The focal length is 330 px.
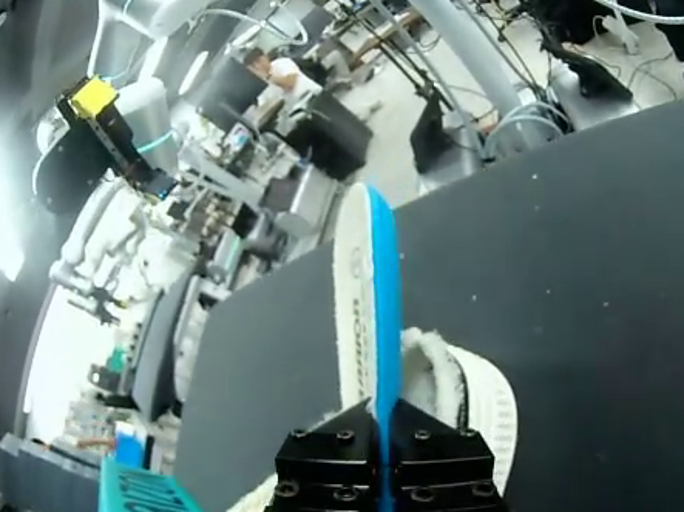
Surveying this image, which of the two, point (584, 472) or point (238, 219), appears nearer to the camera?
point (584, 472)

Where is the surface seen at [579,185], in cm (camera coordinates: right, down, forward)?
(15.3, -5.1, 17.0)

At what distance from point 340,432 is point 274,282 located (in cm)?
39.1

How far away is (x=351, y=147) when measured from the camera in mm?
2173

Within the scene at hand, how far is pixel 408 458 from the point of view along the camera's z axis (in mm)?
67

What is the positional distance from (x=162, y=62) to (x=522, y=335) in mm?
5419

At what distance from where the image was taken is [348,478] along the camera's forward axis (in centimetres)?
6.8

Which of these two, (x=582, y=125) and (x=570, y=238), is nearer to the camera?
(x=570, y=238)

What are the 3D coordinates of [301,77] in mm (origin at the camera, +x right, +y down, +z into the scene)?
(-352, -1415, 2308)

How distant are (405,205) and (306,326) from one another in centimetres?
15.9

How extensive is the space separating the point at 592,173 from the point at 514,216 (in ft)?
0.21

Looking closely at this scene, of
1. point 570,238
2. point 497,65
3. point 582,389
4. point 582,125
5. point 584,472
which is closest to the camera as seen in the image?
point 584,472

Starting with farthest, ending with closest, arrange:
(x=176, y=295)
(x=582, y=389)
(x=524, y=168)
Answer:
(x=176, y=295) → (x=524, y=168) → (x=582, y=389)

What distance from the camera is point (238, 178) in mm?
2235

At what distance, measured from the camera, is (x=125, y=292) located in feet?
11.97

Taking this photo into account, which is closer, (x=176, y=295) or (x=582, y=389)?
(x=582, y=389)

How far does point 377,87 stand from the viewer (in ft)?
9.81

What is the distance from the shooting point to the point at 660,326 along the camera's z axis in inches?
3.80

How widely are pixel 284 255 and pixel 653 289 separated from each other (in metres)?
2.20

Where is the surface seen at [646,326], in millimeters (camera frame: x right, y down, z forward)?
(145, 30, 103)

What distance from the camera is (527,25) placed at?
1745mm

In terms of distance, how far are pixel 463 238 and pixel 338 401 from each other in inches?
6.33

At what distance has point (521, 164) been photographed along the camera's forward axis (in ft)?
0.72
